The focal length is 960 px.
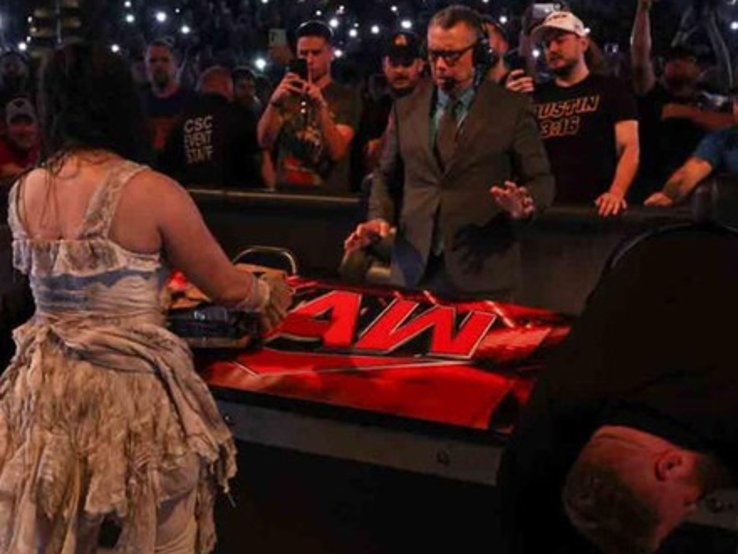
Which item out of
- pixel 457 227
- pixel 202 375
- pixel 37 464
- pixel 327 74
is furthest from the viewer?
pixel 327 74

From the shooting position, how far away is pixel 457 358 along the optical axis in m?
2.73

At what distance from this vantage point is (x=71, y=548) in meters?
2.31

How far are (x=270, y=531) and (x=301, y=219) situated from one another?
2045 millimetres

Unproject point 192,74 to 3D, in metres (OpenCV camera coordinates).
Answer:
(-1.87, -2.14, 10.12)

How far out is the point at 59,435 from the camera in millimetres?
2272

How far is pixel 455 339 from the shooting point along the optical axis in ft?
9.35

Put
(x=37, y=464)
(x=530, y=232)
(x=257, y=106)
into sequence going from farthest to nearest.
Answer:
(x=257, y=106) > (x=530, y=232) > (x=37, y=464)

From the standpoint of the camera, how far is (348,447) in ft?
8.46

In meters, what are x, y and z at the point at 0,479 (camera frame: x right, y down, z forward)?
(-0.88, 0.48, 2.30)

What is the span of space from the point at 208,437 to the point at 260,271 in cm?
62

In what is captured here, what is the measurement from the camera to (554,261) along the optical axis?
4205 millimetres

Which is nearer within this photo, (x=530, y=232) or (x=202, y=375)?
(x=202, y=375)

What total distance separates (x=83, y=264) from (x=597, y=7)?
16045 millimetres

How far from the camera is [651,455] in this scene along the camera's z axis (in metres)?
1.76

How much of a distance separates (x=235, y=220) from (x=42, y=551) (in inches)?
106

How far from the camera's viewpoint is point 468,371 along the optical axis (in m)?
2.64

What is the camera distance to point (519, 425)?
1.97 meters

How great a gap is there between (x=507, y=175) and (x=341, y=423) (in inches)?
53.1

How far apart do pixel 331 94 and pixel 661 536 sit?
360 cm

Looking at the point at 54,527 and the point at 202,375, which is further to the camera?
the point at 202,375

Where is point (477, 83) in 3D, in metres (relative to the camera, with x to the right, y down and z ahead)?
(0.40, -0.71, 3.50)

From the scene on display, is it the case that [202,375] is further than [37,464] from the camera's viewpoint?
Yes
